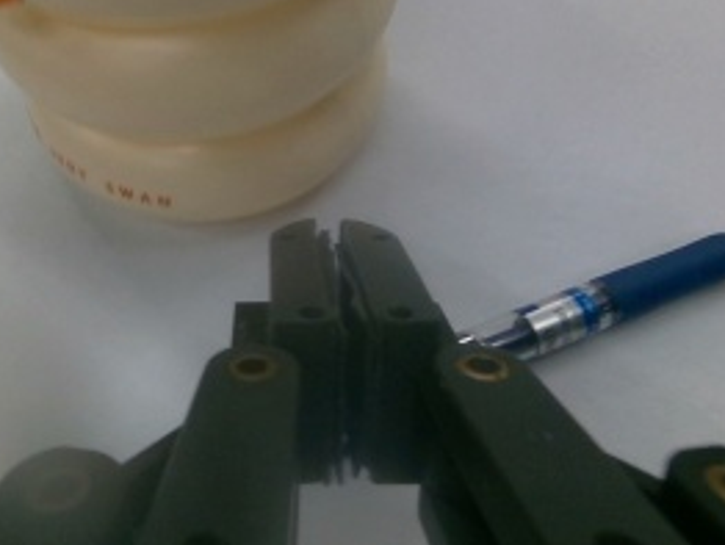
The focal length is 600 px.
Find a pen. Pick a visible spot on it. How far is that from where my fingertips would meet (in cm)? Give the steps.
Where the fingertips would meet: pixel (323, 266), depth ≈ 11.2 cm
Pen: pixel (643, 278), depth ≈ 14.3 cm
Ahead = object depth - fingertip depth = 14.3 - 11.2 = 3.1 cm
Right of the fingertips ≈ 7.9 cm
Down from the fingertips ≈ 0.5 cm
Total distance = √(ahead² + right² + down²) = √(3.1² + 7.9² + 0.5²) = 8.5 cm
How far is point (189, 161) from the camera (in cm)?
13.9
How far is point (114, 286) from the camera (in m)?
0.157
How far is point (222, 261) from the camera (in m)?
0.160
